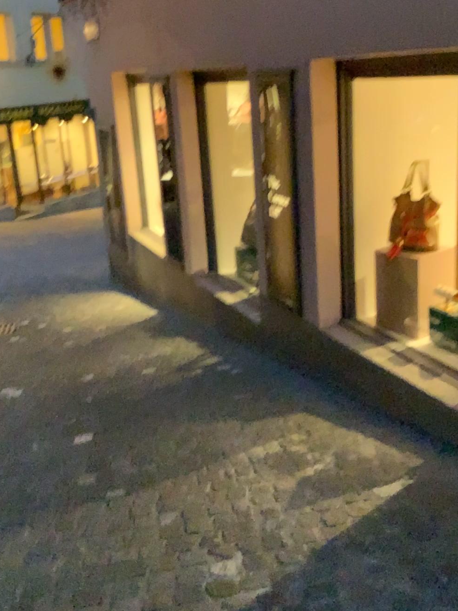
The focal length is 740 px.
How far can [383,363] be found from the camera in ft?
12.5

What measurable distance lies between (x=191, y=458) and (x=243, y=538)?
783mm

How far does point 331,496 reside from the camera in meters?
2.91

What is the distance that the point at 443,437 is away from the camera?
130 inches

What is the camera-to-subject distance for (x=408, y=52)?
310cm

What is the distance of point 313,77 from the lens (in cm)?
390

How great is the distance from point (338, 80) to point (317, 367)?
1674 mm

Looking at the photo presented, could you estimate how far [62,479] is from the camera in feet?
11.0

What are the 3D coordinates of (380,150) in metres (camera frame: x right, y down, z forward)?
(0.85, -0.87, 4.17)

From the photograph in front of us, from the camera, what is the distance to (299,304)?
175 inches

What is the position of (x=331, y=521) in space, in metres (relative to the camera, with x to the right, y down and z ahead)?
(0.37, 0.77, 2.71)

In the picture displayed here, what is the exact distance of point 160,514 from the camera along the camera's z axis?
291 cm

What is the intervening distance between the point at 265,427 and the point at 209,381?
0.88 metres

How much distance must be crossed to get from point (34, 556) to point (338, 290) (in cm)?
230

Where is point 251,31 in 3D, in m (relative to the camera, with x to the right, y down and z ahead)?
(0.14, -1.66, 4.46)

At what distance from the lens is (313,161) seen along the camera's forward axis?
4063mm
